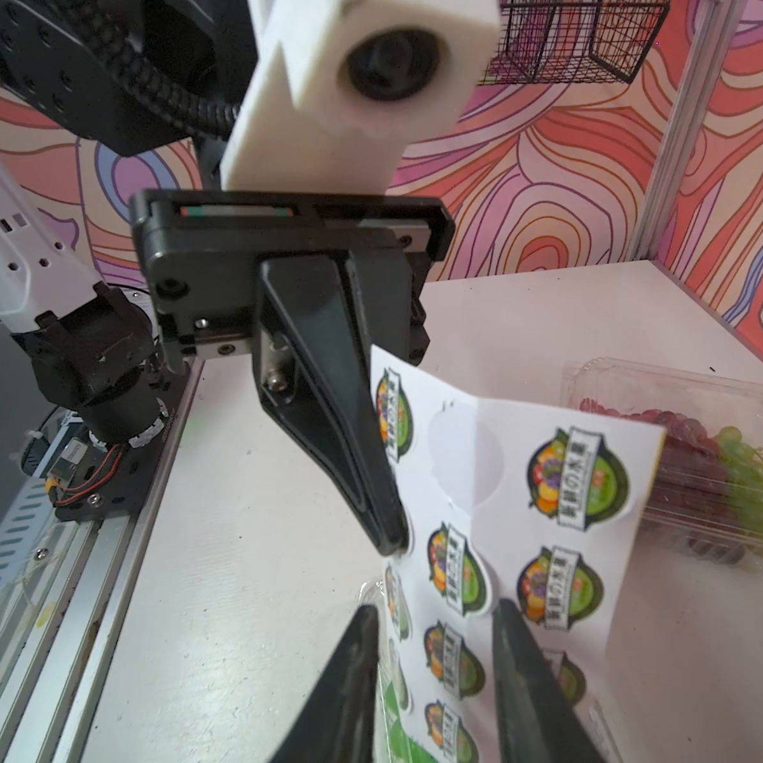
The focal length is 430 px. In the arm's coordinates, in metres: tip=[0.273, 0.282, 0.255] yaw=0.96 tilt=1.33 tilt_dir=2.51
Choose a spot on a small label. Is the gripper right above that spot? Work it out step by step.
Small label: at (563, 568)
Where the gripper would land: (438, 646)
Offset right in the picture ≈ 0.022 m
Offset up in the picture ≈ 0.002 m
Picture right, in the arm's axes = (cos(yaw), sin(yaw)) = (cos(0.96), sin(0.96)) = (0.574, 0.819)
Picture up, in the arm's axes = (-sin(yaw), cos(yaw)) = (-0.819, 0.574)
Move = offset right * picture right + offset up * picture up = 0.022 * (0.574, 0.819) + 0.002 * (-0.819, 0.574) = (0.011, 0.019) m
Target = tip + move = (0.273, 0.282) + (0.011, 0.019) = (0.284, 0.301) m
Distance to move = sqrt(0.011^2 + 0.019^2) = 0.022 m
Lined up (within 0.02 m)? 0.022 >= 0.02, so no
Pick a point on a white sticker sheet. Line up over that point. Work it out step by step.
White sticker sheet: at (524, 483)
Where the gripper would land: (438, 646)
Offset right in the picture ≈ 0.013 m
Offset up in the picture ≈ 0.011 m
Picture right, in the arm's axes = (cos(yaw), sin(yaw)) = (cos(0.96), sin(0.96)) = (0.574, 0.819)
Picture up, in the arm's axes = (-sin(yaw), cos(yaw)) = (-0.819, 0.574)
Move = offset right * picture right + offset up * picture up = 0.013 * (0.574, 0.819) + 0.011 * (-0.819, 0.574) = (-0.002, 0.017) m
Target = tip + move = (0.273, 0.282) + (-0.002, 0.017) = (0.271, 0.299) m
Distance to move = sqrt((-0.002)^2 + 0.017^2) = 0.017 m
Lined up already (within 0.02 m)? 0.017 < 0.02, so yes
